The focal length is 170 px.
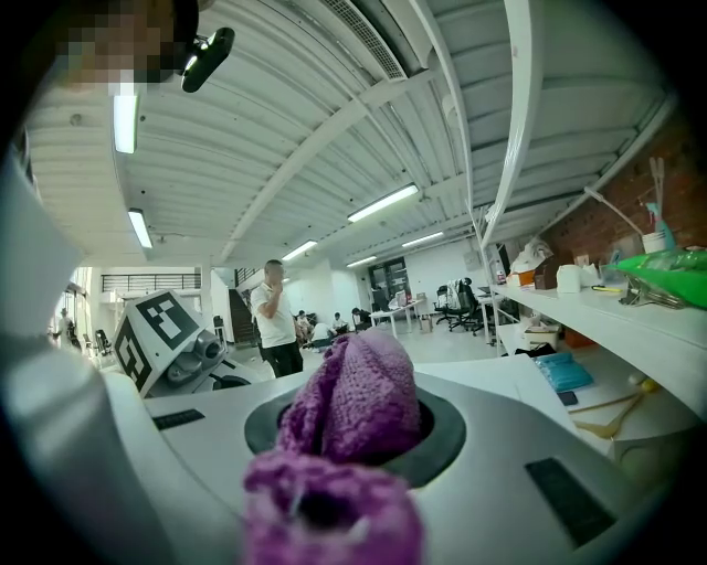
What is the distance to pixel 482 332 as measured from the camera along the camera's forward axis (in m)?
2.927

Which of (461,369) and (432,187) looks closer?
(461,369)

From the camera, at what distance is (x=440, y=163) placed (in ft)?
6.843

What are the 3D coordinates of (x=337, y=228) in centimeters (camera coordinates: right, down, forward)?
(-50.1, -133.9, 387.6)

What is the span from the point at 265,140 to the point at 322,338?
405.4cm

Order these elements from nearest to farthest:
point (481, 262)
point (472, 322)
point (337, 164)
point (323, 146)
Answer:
point (323, 146), point (337, 164), point (472, 322), point (481, 262)

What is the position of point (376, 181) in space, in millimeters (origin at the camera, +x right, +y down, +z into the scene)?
(286, -1647, 2399)

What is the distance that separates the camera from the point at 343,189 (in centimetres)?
248.6

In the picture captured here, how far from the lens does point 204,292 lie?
10.539 feet

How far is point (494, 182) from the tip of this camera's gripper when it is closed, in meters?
1.711

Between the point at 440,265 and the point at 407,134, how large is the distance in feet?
13.627

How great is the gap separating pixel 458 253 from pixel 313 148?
495.4 cm

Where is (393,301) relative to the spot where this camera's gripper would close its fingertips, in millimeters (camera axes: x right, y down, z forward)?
(974, 425, 4331)

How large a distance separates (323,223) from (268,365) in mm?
3445

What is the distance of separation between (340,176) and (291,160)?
0.814m

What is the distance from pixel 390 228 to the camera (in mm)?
4444

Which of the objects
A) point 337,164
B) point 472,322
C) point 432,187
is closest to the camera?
point 337,164

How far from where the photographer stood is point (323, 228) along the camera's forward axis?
12.332 ft

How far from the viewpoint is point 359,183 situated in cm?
240.8

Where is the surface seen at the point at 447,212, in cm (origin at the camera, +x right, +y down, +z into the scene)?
(233.1, -187.3, 381.7)

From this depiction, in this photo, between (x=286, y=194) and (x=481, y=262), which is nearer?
(x=286, y=194)

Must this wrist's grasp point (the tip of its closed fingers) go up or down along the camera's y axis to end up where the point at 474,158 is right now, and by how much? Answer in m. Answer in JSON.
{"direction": "up", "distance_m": 0.841}

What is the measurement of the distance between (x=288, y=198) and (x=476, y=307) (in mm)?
4192

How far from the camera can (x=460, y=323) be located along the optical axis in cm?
365.6

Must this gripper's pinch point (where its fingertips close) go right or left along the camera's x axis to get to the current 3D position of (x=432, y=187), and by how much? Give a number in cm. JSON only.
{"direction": "right", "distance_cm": 134.6}

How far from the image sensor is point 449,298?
3851mm

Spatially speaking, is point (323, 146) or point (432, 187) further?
point (432, 187)
